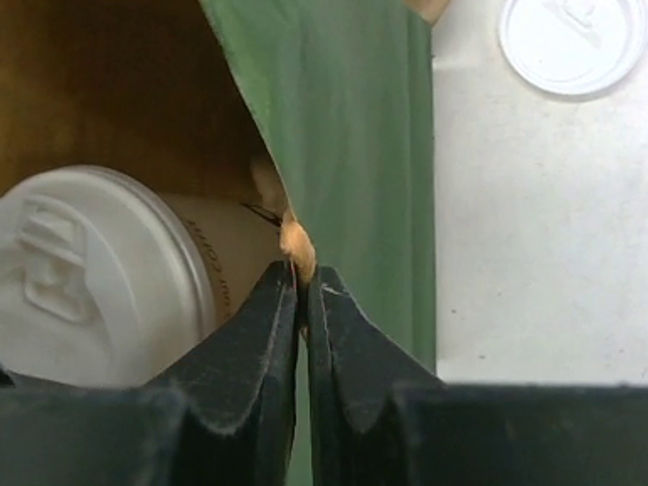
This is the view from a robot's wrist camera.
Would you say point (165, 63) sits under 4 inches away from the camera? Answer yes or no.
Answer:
no
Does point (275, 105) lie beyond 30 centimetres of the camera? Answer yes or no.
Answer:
no
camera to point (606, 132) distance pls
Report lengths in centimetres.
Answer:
42.9 centimetres
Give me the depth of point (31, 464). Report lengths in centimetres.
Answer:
3.1 centimetres
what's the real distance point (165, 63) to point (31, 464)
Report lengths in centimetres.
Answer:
25.5 centimetres
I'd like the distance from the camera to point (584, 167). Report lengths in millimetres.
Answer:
429 millimetres
